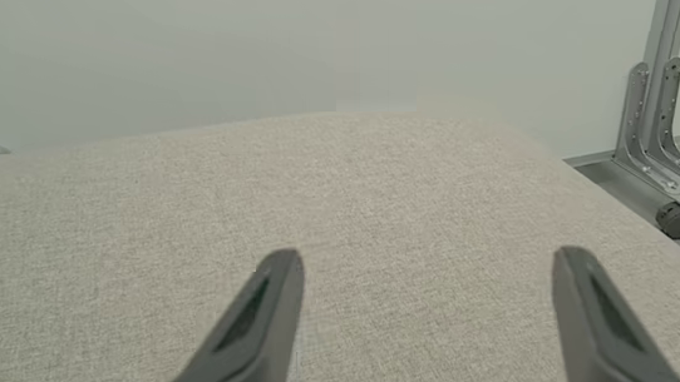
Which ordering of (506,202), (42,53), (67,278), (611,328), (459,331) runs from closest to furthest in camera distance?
1. (611,328)
2. (459,331)
3. (67,278)
4. (506,202)
5. (42,53)

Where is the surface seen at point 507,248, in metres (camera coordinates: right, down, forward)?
(0.094, 0.032, 0.337)

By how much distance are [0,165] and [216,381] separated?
1.431 ft

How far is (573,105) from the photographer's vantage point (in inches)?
40.25

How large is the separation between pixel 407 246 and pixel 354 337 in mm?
78

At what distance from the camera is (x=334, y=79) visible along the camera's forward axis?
0.880 metres

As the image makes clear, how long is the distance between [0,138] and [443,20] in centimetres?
59.1

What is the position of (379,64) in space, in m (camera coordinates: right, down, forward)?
(0.058, -0.182, 0.888)

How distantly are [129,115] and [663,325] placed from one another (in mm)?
706

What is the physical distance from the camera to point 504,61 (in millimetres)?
945

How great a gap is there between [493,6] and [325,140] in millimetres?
537

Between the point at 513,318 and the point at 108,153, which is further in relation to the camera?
the point at 108,153

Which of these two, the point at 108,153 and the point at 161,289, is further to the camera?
the point at 108,153

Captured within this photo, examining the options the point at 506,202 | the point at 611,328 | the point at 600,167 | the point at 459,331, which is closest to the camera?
the point at 611,328

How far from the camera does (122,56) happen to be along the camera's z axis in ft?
2.596

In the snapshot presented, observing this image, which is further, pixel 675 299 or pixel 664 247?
pixel 664 247

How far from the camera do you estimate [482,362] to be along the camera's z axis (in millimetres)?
263

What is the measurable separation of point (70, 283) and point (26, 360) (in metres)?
0.051

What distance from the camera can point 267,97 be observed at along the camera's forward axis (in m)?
0.864

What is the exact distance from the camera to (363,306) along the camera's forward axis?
29.5 centimetres

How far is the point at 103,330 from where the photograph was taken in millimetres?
287

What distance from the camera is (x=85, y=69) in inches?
31.01

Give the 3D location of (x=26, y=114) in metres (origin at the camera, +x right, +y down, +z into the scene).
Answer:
(-0.373, -0.092, 0.794)
